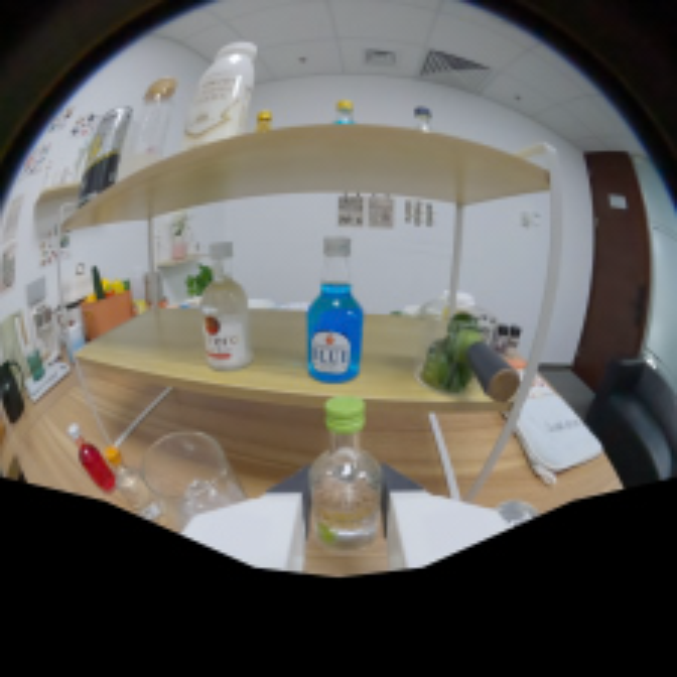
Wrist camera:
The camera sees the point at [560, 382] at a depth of 1.83 m.
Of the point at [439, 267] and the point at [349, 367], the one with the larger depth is the point at [439, 267].
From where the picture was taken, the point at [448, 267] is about 1.85 m away.
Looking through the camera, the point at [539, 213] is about 1.56 m away.
